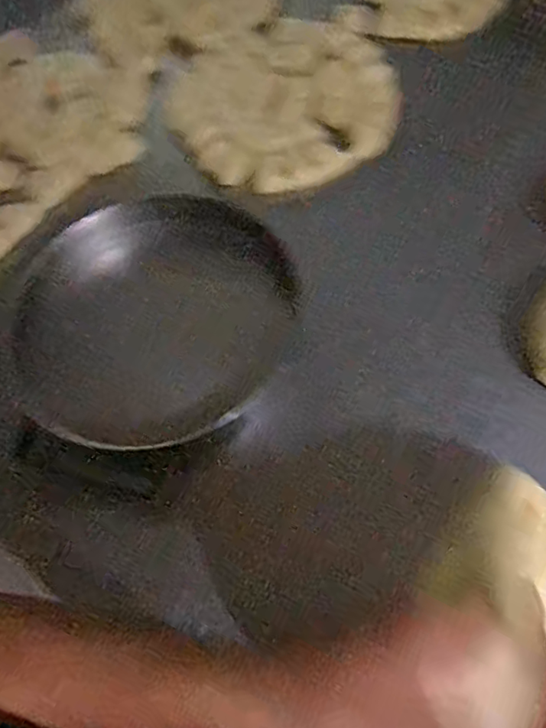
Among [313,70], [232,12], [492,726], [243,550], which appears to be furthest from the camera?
[232,12]

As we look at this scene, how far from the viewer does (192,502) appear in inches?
21.71

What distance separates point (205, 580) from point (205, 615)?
3.1cm

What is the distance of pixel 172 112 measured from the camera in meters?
0.78

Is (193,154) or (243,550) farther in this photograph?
(193,154)

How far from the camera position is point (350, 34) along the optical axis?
2.701 feet

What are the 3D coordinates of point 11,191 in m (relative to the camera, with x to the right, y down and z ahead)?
(-0.348, -0.229, 0.743)

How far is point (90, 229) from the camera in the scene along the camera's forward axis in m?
0.68

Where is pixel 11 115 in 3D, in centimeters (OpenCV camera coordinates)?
(-38.8, -37.0, 83.0)

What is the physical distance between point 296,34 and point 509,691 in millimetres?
861

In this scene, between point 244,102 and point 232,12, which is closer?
point 244,102

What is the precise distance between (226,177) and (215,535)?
1.477 feet

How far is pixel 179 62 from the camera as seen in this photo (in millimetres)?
825

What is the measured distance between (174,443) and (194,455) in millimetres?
23

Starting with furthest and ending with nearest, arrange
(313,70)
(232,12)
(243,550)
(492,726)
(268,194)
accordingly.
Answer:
(232,12), (313,70), (268,194), (243,550), (492,726)

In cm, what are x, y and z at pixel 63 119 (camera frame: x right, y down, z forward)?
(-29.2, -34.0, 77.8)

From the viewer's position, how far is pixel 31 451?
524mm

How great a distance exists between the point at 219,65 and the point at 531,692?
0.84m

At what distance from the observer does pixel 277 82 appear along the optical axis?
79.9 centimetres

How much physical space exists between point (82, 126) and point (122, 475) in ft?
1.66

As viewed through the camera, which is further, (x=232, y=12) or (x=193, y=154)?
(x=232, y=12)

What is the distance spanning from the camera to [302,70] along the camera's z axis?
2.637ft

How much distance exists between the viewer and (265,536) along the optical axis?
1.785ft
